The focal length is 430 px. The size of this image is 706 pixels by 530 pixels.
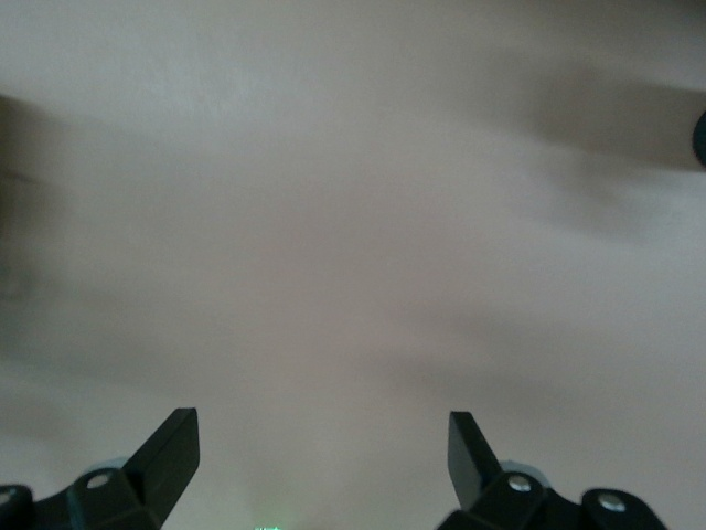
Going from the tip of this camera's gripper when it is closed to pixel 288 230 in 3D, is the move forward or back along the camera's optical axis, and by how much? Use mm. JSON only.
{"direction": "forward", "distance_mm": 405}

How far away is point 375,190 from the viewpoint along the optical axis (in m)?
0.558

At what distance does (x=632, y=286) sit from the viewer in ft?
1.903

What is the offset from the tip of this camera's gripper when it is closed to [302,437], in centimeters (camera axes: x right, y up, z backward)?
(-6.8, -19.3, -46.5)

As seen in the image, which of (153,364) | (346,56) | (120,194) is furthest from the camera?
(153,364)

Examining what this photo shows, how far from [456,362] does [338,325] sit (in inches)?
6.91

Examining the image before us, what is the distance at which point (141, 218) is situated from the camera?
1.860 feet

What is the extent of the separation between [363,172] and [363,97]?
93 mm

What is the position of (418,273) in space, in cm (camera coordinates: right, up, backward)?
(8.5, -0.9, -57.9)

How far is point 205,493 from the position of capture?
65.0 cm

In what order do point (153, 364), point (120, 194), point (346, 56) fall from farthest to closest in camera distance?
point (153, 364) > point (120, 194) > point (346, 56)

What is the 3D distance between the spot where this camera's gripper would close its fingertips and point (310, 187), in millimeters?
429

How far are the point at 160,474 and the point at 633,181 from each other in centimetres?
62.5

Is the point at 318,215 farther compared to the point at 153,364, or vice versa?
the point at 153,364

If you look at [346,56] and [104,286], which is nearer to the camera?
[346,56]

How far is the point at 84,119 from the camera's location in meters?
0.543

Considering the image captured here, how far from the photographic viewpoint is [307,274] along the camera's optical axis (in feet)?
1.903

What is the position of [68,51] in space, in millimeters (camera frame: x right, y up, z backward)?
(-357, 268, -527)

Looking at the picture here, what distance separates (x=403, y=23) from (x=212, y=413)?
587 mm

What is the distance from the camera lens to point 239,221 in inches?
22.32

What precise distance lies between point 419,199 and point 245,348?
1.040 feet

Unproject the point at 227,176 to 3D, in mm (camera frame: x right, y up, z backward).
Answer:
(-167, 118, -556)

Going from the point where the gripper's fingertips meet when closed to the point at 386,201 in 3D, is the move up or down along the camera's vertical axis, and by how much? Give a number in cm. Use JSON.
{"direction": "up", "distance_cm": 14.5}

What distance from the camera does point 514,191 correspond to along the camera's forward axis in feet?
1.826

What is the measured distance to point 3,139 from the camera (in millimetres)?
548

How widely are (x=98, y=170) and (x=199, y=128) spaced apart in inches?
5.75

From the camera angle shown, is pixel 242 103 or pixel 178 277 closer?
pixel 242 103
